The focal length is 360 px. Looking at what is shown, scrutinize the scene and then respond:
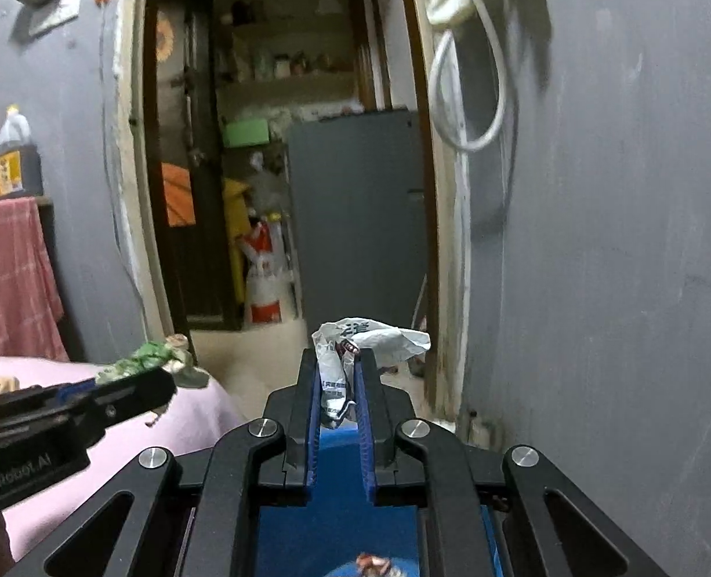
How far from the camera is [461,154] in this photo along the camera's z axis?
28.18 inches

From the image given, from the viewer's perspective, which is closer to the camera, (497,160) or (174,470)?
(174,470)

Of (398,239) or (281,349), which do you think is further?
(281,349)

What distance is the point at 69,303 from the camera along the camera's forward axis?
0.676 meters

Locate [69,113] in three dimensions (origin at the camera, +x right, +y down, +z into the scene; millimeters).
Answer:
(-656, -396, 549)

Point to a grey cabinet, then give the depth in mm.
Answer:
[358, 211], 1100 mm

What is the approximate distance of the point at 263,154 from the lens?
5.203 feet

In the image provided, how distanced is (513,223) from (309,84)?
156.4 centimetres

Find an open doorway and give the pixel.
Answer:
(276, 141)

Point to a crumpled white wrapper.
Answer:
(365, 344)

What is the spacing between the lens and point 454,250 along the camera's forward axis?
31.15 inches

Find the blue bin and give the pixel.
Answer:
(335, 546)

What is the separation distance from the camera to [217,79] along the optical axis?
162.1 centimetres

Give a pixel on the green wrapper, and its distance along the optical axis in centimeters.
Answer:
[147,355], 15.9 centimeters

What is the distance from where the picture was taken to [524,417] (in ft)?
2.398

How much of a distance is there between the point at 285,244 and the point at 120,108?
113.6 centimetres

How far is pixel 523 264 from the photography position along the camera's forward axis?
70.5cm

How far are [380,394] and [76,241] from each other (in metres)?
0.865

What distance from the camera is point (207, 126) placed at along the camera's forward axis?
4.484 ft

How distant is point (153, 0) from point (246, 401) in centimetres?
125.6

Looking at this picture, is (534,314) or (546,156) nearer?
(546,156)

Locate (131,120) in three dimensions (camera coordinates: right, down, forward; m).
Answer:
(-0.486, -0.362, 0.601)
